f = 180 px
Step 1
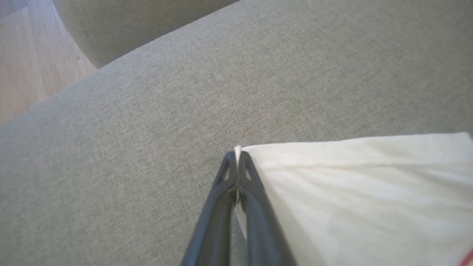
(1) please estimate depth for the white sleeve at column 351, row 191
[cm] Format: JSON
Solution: {"result_cm": 9.3}
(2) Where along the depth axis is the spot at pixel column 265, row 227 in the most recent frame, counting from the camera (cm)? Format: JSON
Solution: {"result_cm": 6.1}
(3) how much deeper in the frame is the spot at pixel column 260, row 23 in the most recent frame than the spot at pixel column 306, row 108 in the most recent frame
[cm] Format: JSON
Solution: {"result_cm": 2.2}
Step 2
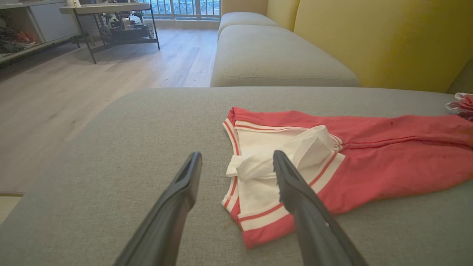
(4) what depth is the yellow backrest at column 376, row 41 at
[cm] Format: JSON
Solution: {"result_cm": 62.7}
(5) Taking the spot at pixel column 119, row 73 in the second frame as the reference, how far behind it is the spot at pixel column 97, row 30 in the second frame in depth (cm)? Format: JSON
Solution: {"result_cm": 75.4}
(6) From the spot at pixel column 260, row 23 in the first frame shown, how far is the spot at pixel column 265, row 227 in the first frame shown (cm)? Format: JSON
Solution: {"result_cm": 12.8}
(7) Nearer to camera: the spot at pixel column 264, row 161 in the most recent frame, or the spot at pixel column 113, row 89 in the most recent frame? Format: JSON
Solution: {"result": "spot at pixel column 264, row 161 in the most recent frame"}
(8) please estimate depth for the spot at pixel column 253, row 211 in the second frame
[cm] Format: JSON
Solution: {"result_cm": 18.7}
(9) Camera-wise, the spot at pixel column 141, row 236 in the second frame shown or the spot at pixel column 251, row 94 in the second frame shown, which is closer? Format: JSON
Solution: {"result": "spot at pixel column 141, row 236 in the second frame shown"}
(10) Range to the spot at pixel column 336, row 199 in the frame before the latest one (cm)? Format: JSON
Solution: {"result_cm": 9.2}
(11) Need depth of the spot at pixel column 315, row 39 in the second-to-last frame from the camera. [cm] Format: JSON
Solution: {"result_cm": 11.3}
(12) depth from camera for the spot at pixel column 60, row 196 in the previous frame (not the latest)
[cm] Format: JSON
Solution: {"result_cm": 9.9}
